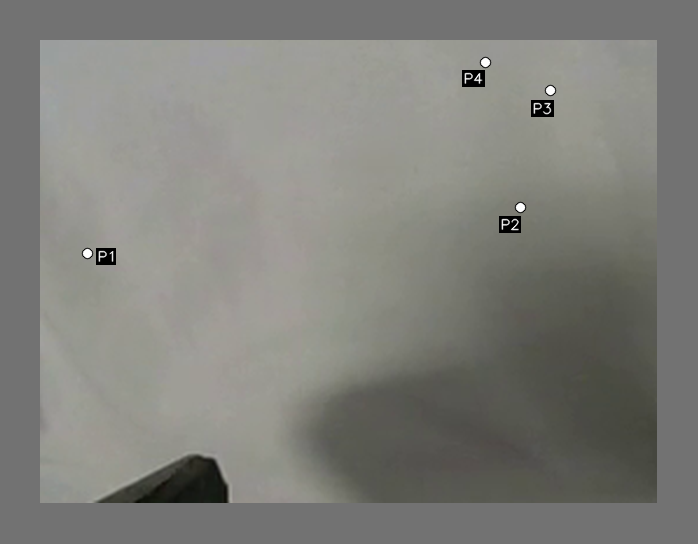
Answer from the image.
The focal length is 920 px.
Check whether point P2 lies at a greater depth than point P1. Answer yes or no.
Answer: No
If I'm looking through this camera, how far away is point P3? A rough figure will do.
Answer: Roughly 13 centimeters
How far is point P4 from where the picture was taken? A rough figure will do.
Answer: Roughly 13 centimeters
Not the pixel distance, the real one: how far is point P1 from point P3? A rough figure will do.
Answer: Roughly 10 centimeters
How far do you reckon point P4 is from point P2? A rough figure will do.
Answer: Roughly 2 centimeters
